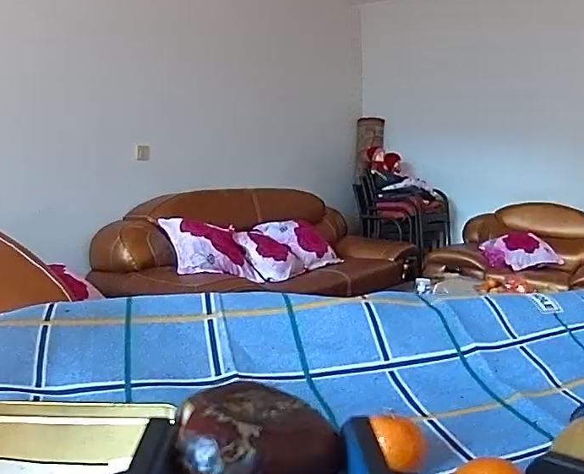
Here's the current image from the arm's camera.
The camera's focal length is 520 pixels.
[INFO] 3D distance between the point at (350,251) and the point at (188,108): 1.46 meters.
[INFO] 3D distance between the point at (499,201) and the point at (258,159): 2.07 meters.
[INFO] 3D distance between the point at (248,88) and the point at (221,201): 0.97 meters.
